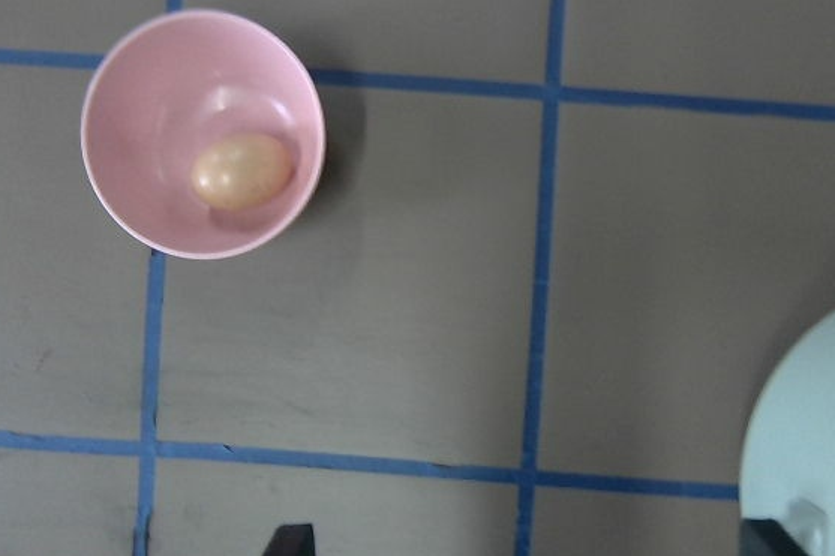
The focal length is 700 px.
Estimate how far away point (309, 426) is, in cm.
44.1
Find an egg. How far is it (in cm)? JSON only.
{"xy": [242, 170], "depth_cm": 40.5}
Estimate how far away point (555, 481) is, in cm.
44.0
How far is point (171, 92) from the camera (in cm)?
41.9
